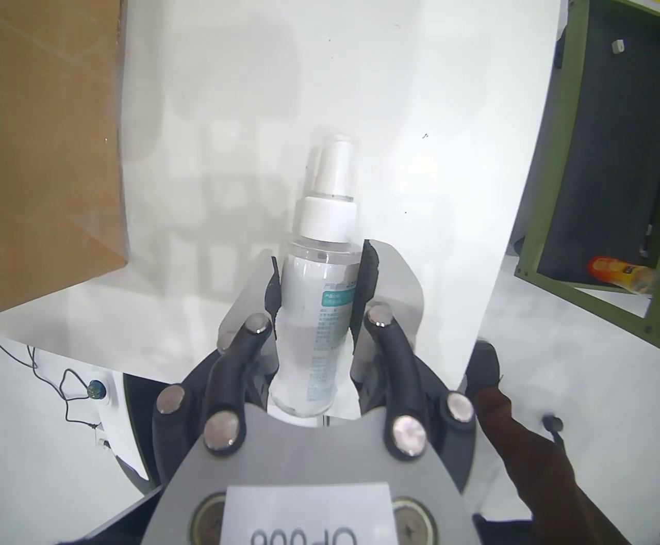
From the camera, how far is the spot at column 369, row 351 in cm?
Answer: 8.3
Figure out whether the spot at column 472, row 495 or the spot at column 56, row 162 is nearer the camera.
Answer: spot at column 56, row 162
camera to the spot at column 136, row 473 distance pls
In cm, please.
Answer: 63.6
Could you check if the spot at column 126, row 339 is closer to the camera than 10 cm? (Y/N)
Answer: N
depth from camera for the spot at column 167, row 45
In cm, please.
Answer: 12.6
Can you tell how far the spot at column 298, row 310 is from the camera in cm?
Answer: 11.2
In three-dimensional space, how far apart are the spot at column 298, row 310 and the spot at column 472, row 495 in cm?
Answer: 140.3
